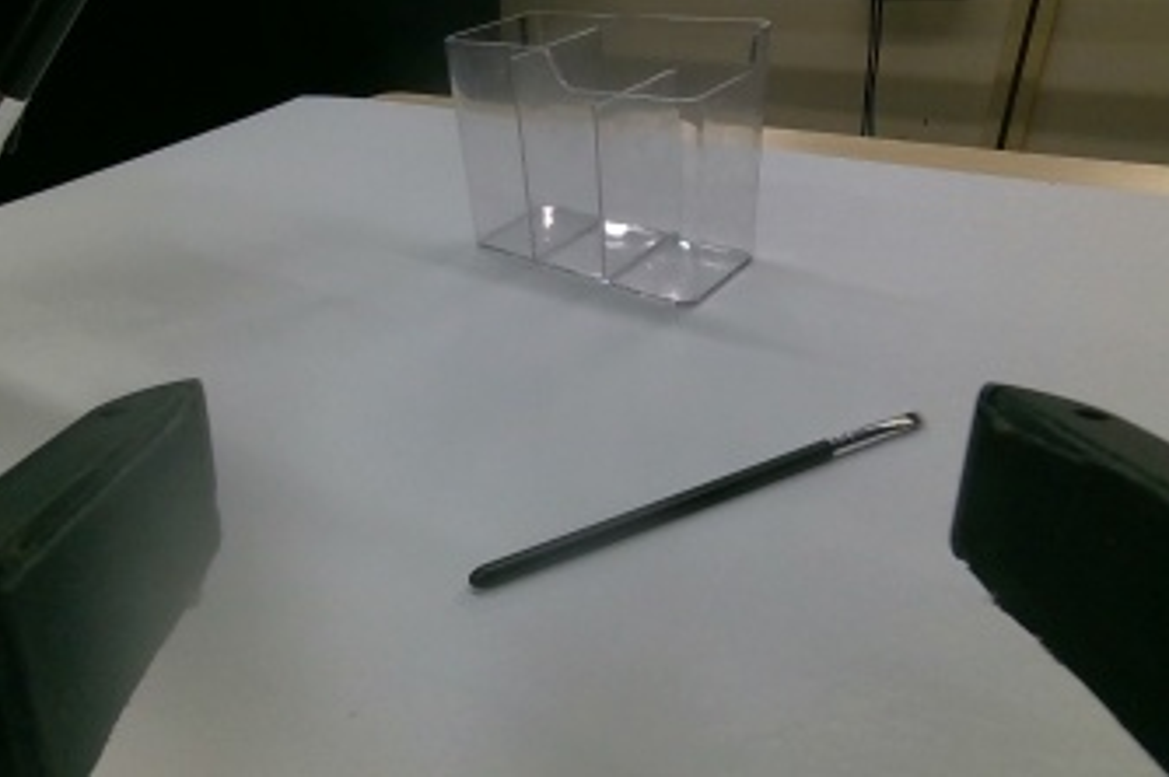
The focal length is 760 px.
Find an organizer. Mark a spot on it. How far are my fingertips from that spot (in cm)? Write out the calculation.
Where the fingertips would meet: at (573, 399), depth ≈ 11.2 cm
Organizer: at (610, 103), depth ≈ 28.6 cm
Forward = object depth − fingertip depth = 28.6 − 11.2 = 17.4 cm
Right of the fingertips ≈ 2.8 cm
Down from the fingertips ≈ -10.1 cm
Distance = √(forward² + right² + down²) = √(17.4² + 2.8² + (-10.1)²) = 20.3 cm
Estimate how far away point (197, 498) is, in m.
0.077
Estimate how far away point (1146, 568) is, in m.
0.066
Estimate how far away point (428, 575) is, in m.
0.209
